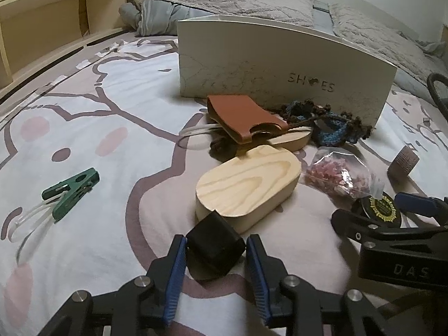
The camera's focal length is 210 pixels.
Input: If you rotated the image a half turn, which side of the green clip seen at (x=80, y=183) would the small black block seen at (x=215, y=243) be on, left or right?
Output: left
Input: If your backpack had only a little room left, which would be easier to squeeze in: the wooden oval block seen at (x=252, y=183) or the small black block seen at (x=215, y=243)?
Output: the small black block
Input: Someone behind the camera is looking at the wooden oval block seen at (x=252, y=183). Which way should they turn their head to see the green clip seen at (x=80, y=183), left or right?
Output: left
